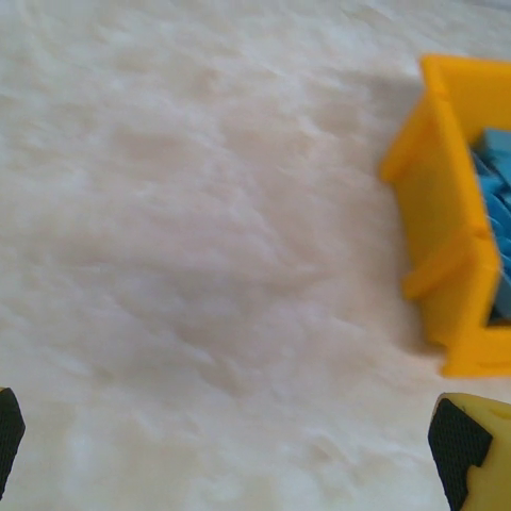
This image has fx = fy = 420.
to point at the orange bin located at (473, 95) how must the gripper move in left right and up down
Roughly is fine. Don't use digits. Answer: sixteen centimetres right / five centimetres up
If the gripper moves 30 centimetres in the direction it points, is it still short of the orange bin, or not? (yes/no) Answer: no
